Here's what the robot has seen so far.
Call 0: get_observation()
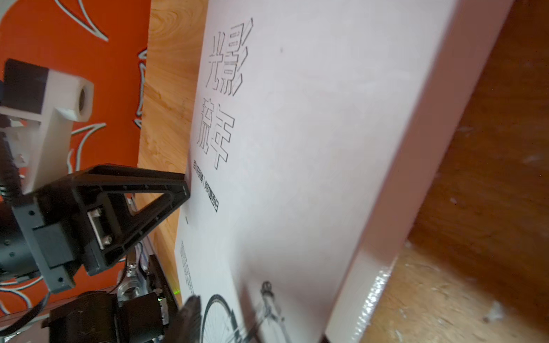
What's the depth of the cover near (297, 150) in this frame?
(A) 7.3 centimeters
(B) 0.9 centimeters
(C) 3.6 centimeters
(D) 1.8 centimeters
A
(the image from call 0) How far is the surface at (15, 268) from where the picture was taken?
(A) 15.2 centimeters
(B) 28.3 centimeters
A
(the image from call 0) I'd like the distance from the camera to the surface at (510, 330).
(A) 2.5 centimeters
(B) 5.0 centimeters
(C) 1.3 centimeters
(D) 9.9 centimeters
D
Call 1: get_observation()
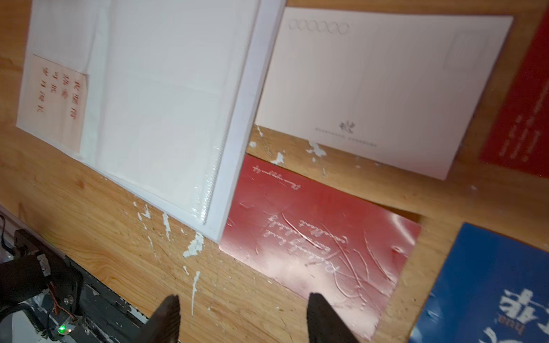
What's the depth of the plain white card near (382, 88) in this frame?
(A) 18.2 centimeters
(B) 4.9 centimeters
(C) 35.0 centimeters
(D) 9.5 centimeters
A
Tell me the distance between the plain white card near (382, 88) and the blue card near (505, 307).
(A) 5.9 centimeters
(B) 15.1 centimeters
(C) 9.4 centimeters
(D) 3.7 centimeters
B
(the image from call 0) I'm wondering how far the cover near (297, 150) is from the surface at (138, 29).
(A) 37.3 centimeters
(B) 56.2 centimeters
B
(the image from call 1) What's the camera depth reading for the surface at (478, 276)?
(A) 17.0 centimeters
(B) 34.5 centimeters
A
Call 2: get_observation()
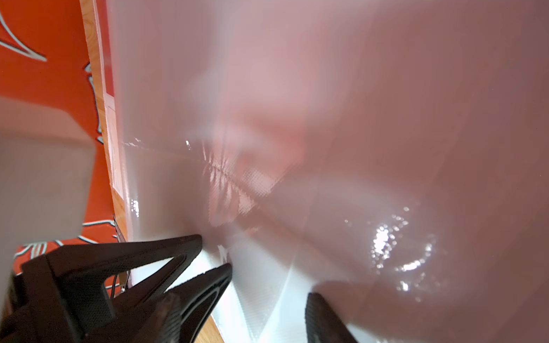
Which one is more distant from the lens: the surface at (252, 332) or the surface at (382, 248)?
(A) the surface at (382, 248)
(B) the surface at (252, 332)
B
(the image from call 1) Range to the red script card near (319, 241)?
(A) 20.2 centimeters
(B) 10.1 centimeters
A
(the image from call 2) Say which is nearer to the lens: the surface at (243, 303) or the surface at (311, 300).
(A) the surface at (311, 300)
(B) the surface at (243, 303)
A
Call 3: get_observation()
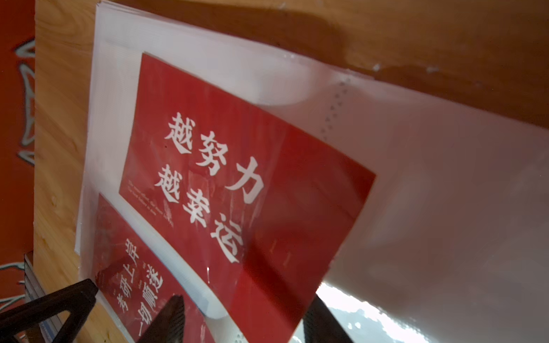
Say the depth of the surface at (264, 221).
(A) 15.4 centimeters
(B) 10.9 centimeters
B
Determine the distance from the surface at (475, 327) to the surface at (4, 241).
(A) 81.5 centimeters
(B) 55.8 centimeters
B
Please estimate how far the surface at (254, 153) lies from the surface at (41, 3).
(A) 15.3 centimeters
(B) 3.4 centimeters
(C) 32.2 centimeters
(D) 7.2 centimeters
C
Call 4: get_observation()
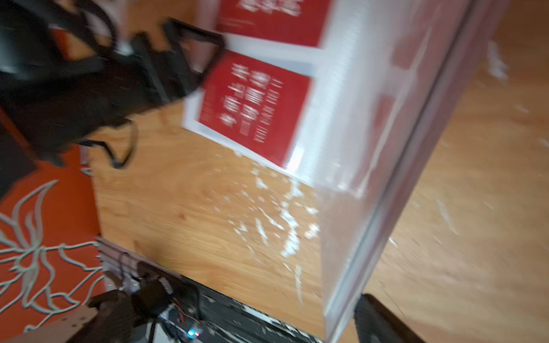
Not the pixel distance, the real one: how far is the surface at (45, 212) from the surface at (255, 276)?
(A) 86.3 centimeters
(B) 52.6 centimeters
B
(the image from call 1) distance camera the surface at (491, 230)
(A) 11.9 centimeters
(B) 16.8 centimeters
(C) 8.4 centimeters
B
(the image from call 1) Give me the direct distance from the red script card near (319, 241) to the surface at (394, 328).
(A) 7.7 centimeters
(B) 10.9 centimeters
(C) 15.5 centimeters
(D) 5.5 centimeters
A
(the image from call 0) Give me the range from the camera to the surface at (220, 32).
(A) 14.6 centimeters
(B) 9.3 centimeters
A
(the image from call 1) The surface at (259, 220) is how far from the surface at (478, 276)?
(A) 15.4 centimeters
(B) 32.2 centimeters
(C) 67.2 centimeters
A
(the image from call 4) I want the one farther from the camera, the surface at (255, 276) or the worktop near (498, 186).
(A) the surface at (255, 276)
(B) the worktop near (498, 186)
A
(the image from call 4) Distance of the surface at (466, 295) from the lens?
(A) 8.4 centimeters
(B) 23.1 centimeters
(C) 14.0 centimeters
B
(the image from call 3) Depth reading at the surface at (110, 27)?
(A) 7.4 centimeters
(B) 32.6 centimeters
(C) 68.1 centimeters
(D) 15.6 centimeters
D
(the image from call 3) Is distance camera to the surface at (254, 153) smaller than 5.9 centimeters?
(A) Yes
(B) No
B
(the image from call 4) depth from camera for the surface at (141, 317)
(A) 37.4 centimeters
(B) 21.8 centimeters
A
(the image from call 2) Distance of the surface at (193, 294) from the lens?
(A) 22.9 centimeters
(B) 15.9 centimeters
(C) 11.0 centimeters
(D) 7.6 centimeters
C
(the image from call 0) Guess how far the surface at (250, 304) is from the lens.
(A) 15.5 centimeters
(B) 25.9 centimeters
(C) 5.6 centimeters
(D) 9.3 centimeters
D
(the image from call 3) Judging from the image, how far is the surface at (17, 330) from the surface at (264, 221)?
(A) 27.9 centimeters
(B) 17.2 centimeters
B
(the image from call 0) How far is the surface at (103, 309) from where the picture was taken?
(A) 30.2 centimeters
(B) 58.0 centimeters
A
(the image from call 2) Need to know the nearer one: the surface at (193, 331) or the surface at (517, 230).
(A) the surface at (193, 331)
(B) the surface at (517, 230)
B
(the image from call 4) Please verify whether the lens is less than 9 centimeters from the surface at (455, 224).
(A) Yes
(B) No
B
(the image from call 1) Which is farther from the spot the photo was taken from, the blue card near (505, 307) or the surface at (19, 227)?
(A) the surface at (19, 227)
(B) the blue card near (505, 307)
A
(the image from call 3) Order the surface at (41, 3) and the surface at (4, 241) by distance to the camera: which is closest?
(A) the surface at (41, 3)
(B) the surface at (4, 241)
A
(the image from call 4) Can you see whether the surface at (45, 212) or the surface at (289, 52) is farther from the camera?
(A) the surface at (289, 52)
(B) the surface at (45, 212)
B
